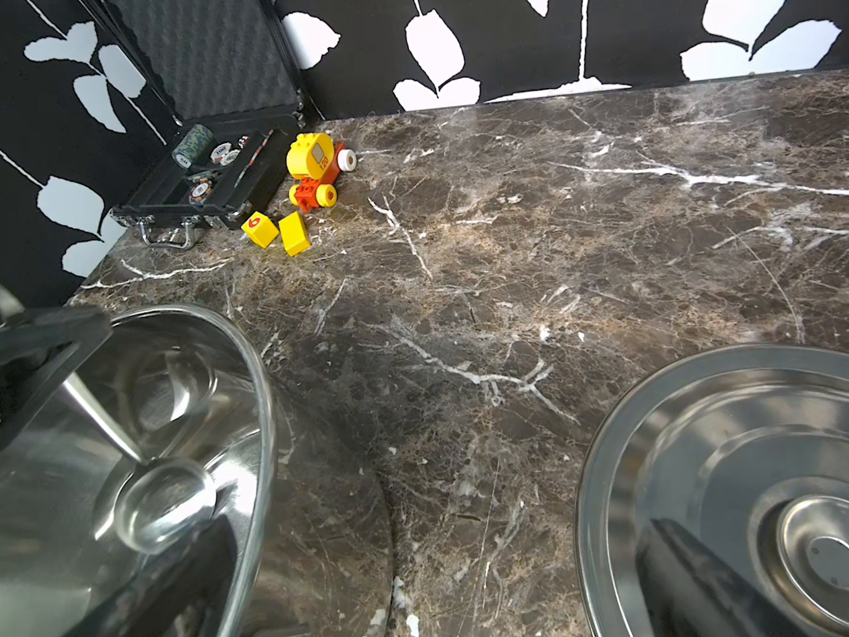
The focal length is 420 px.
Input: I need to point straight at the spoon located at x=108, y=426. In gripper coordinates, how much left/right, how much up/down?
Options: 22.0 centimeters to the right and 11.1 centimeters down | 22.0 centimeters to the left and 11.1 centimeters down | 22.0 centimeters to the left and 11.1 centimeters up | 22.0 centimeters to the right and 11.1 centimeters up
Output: 22.0 centimeters to the left and 11.1 centimeters down
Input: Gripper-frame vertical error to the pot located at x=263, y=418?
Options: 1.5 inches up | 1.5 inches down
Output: 1.5 inches down
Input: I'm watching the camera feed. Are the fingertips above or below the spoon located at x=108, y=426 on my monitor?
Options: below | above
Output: below
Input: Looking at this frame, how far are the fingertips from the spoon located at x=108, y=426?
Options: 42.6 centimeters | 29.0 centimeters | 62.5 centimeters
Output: 29.0 centimeters
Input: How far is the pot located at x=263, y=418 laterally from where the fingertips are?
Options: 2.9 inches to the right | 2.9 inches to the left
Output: 2.9 inches to the left
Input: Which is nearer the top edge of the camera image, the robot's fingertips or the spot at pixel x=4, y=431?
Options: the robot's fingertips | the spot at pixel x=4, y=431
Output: the spot at pixel x=4, y=431
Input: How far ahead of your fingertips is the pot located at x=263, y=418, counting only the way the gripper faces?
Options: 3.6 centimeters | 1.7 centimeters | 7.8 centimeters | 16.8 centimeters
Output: 7.8 centimeters
